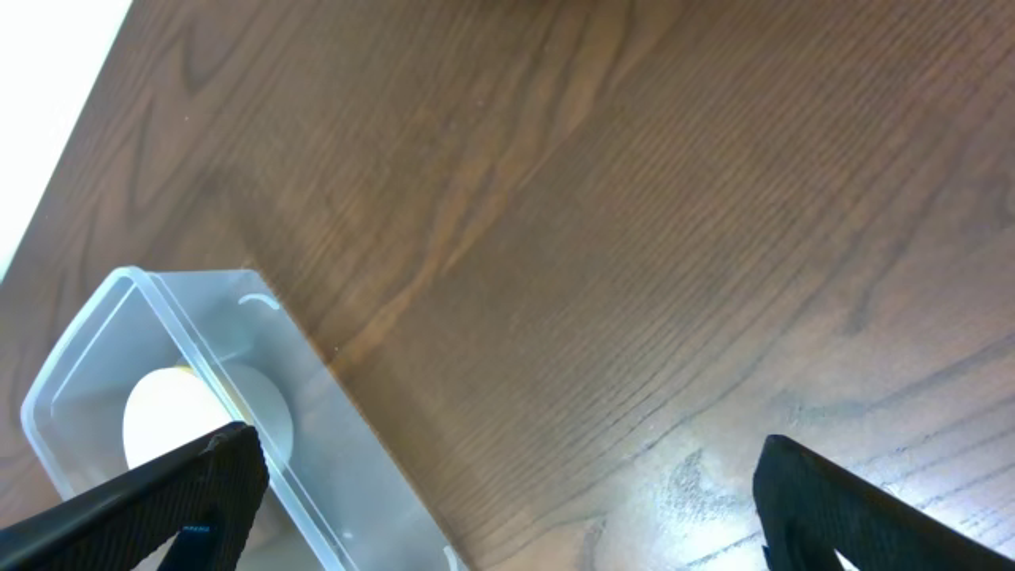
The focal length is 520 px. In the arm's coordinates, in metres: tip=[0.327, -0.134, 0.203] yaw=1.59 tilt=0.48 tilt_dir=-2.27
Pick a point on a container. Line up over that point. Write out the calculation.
Container: at (129, 340)
Going straight down, the gripper lands at: (641, 303)
Offset right in the image ≈ -0.349 m
Offset up in the image ≈ -0.038 m
Image right, in the arm's axes = (cos(yaw), sin(yaw)) = (cos(1.59), sin(1.59)) = (-0.019, 1.000)
Image up, in the arm's axes = (-sin(yaw), cos(yaw)) = (-1.000, -0.019)
Move = offset right × image right + offset up × image up = -0.349 × (-0.019, 1.000) + (-0.038) × (-1.000, -0.019) = (0.045, -0.348) m
New position = tip + move = (0.327, -0.134) + (0.045, -0.348) = (0.372, -0.482) m
Length of the move = √(0.045² + (-0.348)²) = 0.351 m
Lined up before moving (within 0.02 m)? 0.351 ≥ 0.02, so no
